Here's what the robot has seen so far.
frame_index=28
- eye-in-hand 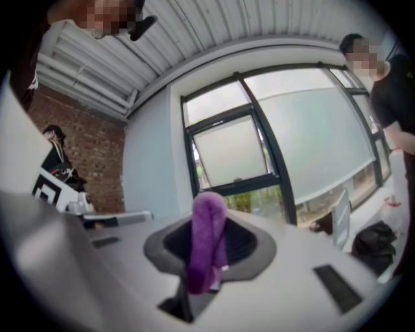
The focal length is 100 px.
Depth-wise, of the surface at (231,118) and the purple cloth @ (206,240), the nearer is the purple cloth @ (206,240).
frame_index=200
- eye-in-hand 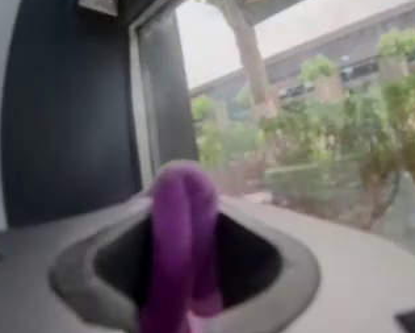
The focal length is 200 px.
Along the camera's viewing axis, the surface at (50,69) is 10.8cm out.
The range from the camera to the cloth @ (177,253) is 8.9cm.
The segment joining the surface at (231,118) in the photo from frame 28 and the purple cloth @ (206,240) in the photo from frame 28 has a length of 114.9cm.
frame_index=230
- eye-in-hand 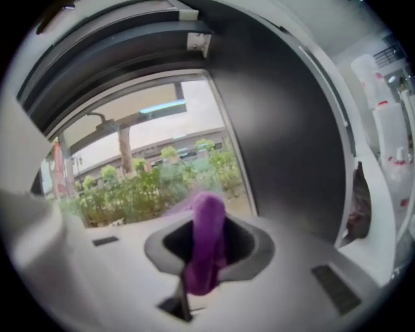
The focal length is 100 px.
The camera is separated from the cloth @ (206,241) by 7.3cm.
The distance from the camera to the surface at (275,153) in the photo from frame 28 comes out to 74.3cm.
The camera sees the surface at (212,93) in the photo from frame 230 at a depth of 13.5cm.
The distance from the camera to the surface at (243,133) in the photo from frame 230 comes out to 11.9cm.
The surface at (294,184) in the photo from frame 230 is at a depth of 7.4cm.
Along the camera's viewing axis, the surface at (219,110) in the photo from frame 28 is 116.1cm out.
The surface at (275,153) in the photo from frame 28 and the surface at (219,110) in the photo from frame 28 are 85.6cm apart.
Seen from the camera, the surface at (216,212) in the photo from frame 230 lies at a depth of 7.9cm.
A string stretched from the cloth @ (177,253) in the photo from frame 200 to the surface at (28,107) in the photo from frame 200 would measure 13.2cm.
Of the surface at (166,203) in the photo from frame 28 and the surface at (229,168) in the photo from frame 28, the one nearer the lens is the surface at (166,203) in the photo from frame 28.
